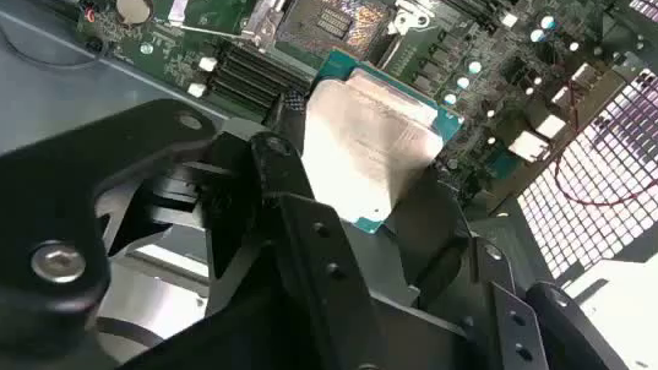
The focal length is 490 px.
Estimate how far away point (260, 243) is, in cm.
9.2
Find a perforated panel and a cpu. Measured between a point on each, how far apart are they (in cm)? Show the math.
Perforated panel: pixel (625, 167), depth ~ 26.0 cm
Cpu: pixel (366, 147), depth ~ 14.6 cm
Offset across the image ~ 14.9 cm
Depth offset = 26.0 - 14.6 = 11.4 cm
Distance = sqrt(offset across the image**2 + depth offset**2) = sqrt(14.9**2 + 11.4**2) = 18.8 cm
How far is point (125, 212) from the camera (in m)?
0.098
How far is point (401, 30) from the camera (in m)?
0.301
